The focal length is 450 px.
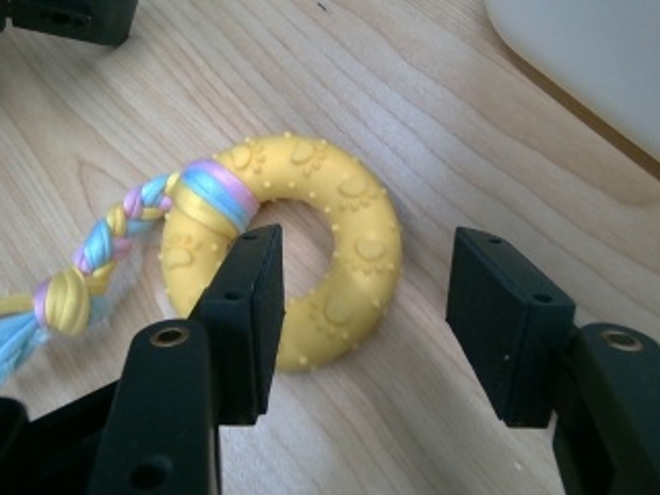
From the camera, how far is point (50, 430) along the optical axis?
61 mm

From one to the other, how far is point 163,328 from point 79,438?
1.8cm

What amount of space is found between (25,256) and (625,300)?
0.191 metres

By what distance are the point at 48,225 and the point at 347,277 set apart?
113mm

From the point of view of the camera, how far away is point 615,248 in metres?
0.129

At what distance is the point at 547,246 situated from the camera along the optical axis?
5.19 inches

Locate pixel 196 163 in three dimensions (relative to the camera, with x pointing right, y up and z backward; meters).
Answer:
(-0.038, 0.024, -0.129)

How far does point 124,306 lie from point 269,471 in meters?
0.069

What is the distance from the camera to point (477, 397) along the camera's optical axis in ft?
0.401

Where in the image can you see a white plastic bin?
[656, 83]

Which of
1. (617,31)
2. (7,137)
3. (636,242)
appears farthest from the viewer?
(7,137)

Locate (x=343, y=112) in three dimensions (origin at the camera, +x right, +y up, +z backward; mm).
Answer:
(5, 47, -155)

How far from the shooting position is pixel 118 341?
141 millimetres

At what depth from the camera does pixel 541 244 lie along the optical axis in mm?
132

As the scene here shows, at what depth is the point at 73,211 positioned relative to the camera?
0.158 metres

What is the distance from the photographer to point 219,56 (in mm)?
170

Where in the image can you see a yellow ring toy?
(349,194)

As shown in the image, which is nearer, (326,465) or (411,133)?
(326,465)

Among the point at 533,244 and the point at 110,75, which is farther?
the point at 110,75
